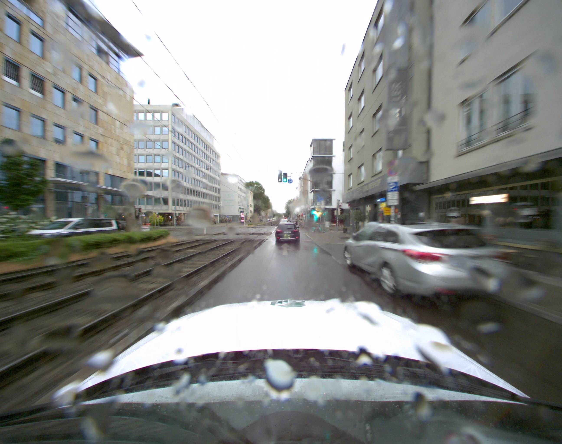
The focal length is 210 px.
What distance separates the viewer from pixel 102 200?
23.3m

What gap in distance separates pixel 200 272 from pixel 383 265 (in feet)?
18.0

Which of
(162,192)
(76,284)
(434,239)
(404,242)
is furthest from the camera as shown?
(162,192)

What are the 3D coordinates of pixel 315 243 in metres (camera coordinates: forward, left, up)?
(14.32, -2.05, -1.53)

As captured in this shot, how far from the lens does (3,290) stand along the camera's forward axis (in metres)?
5.08

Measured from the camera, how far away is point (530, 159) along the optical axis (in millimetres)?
4850

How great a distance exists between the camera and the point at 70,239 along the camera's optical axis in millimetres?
8817

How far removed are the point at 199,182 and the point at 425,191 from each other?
66782 mm

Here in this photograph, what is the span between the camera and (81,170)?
69.6 ft

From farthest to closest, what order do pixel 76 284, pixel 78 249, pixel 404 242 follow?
1. pixel 78 249
2. pixel 76 284
3. pixel 404 242

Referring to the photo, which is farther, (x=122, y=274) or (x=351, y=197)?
(x=351, y=197)

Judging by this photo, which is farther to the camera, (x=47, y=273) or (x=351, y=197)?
(x=351, y=197)

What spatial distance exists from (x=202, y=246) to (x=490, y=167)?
13790mm

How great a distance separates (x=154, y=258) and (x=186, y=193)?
53.3 meters

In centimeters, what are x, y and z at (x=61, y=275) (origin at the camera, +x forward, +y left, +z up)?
(652, 694, -168)

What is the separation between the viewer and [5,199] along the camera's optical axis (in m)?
12.9

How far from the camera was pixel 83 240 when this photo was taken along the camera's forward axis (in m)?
9.15

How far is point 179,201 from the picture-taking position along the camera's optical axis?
53584 millimetres

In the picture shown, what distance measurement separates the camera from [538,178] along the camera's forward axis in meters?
5.36

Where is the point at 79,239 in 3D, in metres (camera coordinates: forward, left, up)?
(9.13, 8.94, -0.79)

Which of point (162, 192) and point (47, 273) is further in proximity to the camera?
point (162, 192)

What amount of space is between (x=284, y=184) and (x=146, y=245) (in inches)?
591

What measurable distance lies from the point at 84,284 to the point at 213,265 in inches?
138
